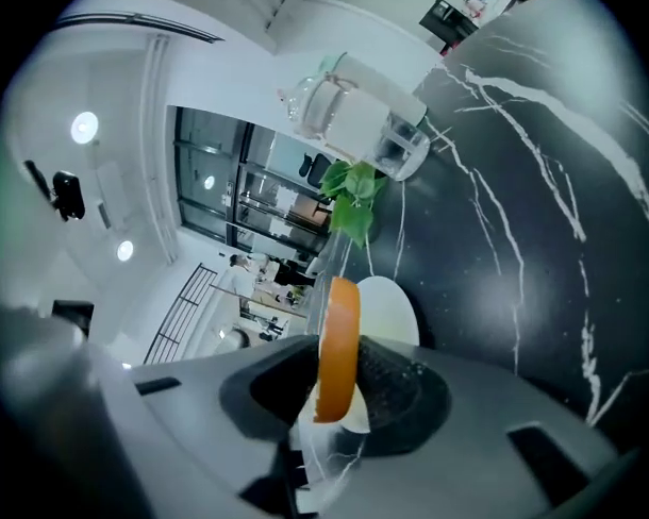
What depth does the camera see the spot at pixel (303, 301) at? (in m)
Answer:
4.15 m
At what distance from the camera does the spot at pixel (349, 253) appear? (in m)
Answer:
0.31 m
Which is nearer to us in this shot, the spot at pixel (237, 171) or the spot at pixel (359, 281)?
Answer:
The spot at pixel (359, 281)
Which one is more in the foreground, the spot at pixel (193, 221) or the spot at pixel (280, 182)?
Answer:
The spot at pixel (280, 182)
